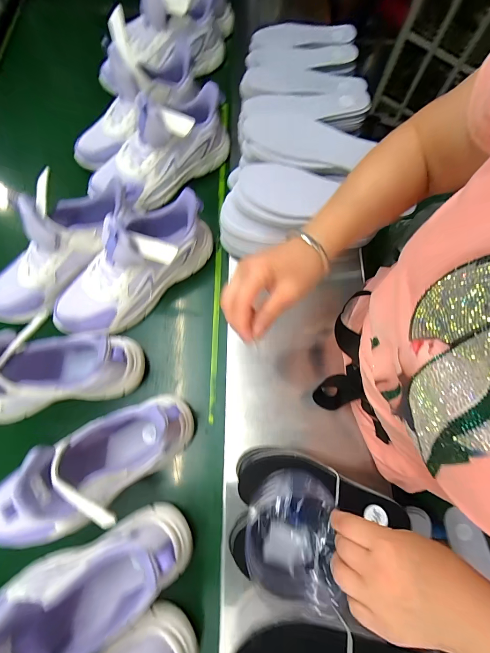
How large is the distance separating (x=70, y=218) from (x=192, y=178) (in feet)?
0.81

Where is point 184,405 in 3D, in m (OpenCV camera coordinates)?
(-0.093, 0.123, 0.457)

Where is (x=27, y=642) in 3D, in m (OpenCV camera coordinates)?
(-0.218, 0.317, 0.297)

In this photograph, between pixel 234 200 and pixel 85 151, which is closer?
pixel 234 200

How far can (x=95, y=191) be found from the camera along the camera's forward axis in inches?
21.48

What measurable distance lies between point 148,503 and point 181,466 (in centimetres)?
6.4

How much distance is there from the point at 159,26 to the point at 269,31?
24.1 centimetres

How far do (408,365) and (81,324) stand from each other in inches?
18.01

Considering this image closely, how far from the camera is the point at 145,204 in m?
0.56

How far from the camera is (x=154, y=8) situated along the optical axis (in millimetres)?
591

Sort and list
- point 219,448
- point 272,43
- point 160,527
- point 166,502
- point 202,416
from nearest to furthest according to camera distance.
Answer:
point 160,527
point 166,502
point 219,448
point 202,416
point 272,43

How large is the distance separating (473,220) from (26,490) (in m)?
0.45

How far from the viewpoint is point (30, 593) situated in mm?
351

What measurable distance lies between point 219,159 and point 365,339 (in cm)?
49.2

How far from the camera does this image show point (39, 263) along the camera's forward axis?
1.465 feet

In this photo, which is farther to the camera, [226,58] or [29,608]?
[226,58]

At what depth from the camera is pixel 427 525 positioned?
19.94 inches

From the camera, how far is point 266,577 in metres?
0.33

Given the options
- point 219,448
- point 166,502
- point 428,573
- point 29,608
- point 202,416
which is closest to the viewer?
point 428,573

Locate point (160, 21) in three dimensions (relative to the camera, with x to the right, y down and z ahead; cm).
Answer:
(-17.2, -62.6, 60.7)

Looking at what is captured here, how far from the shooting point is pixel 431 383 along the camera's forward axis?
199 mm

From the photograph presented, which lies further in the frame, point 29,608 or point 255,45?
point 255,45

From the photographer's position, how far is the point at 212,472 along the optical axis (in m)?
0.47
